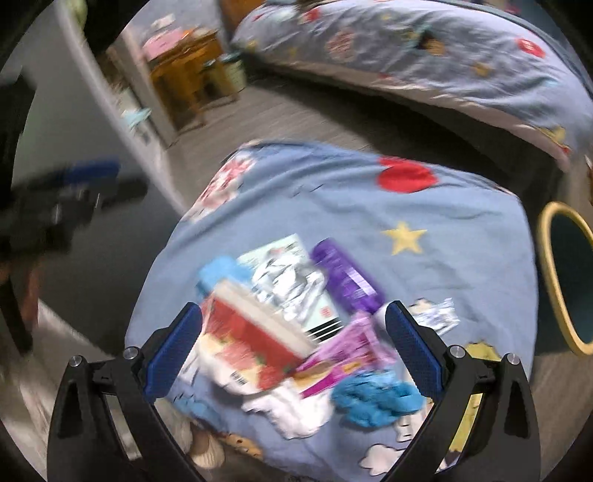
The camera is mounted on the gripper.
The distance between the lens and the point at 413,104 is 517 mm.
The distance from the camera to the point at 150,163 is 280 mm.
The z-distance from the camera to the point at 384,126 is 739 mm.
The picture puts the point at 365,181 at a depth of 293 mm.
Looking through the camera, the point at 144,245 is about 309 mm away.
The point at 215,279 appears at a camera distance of 215 mm.
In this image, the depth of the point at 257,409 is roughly 159 mm.
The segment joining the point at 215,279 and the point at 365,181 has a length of 227 mm.
